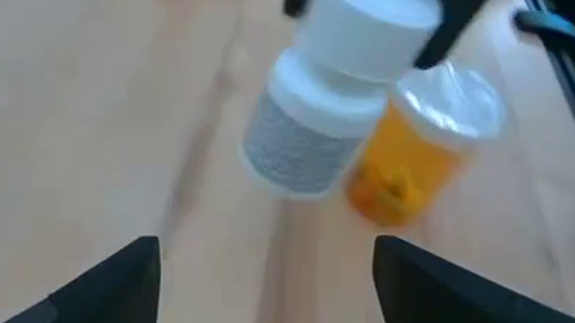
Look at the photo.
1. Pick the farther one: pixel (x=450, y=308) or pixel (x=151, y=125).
Pixel (x=151, y=125)
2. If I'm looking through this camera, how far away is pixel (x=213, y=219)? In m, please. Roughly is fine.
0.21 m
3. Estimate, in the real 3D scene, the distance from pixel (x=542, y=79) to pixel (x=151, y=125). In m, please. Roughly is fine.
0.28 m
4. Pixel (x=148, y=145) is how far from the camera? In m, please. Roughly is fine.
0.23 m
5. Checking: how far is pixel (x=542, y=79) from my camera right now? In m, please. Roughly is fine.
0.37 m
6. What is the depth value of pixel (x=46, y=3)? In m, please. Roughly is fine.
0.28 m
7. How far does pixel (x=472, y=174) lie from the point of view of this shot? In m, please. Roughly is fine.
0.28 m
